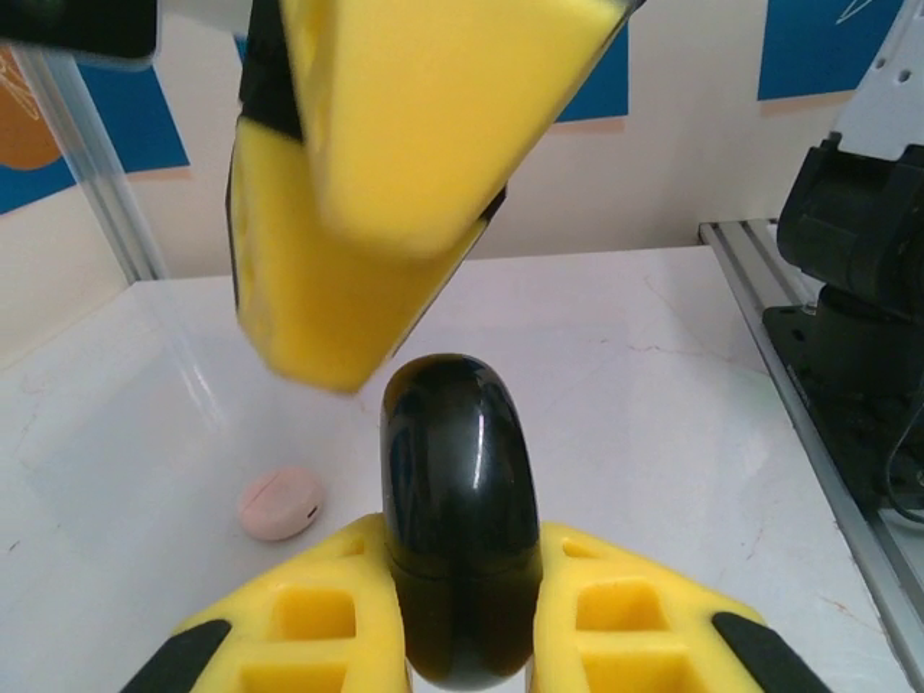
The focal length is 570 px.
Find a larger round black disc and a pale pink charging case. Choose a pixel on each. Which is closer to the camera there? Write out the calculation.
Larger round black disc: at (459, 491), depth ≈ 6.8 cm
Pale pink charging case: at (282, 504), depth ≈ 32.6 cm
Comparison: 6.8 < 32.6
Answer: larger round black disc
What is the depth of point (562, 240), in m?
0.667
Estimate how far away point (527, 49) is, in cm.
6.3
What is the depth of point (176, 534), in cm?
34.4
